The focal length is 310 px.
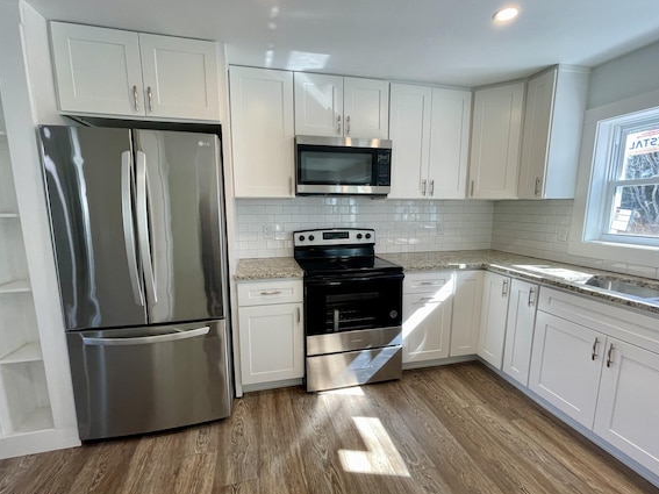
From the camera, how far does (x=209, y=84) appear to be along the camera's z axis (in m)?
1.95

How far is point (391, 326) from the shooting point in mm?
2424

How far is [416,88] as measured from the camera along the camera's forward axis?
102 inches

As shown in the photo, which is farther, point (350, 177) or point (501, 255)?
point (501, 255)

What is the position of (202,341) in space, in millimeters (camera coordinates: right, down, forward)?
(-786, 587, 1922)

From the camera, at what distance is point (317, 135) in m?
2.41

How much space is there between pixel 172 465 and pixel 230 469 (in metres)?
0.33

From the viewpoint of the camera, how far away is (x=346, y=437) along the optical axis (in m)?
1.89

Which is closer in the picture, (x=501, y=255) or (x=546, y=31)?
(x=546, y=31)

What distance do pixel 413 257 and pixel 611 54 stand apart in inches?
76.1

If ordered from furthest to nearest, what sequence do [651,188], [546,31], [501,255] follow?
[501,255], [651,188], [546,31]

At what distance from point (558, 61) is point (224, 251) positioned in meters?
2.65

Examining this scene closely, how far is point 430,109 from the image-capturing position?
8.69 feet

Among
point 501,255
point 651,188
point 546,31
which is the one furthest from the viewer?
point 501,255

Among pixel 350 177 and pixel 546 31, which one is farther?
pixel 350 177

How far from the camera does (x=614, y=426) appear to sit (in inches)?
65.3

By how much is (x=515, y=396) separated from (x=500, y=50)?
2443 mm

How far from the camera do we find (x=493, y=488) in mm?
1545

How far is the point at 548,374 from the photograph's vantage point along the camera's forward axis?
2.05 m

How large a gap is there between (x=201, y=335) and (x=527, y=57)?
2.84 meters

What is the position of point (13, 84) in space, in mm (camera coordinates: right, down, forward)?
(-1569, -807, 1559)

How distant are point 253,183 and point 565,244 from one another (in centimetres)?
256

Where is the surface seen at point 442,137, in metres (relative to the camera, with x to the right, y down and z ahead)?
(0.99, -0.96, 2.71)
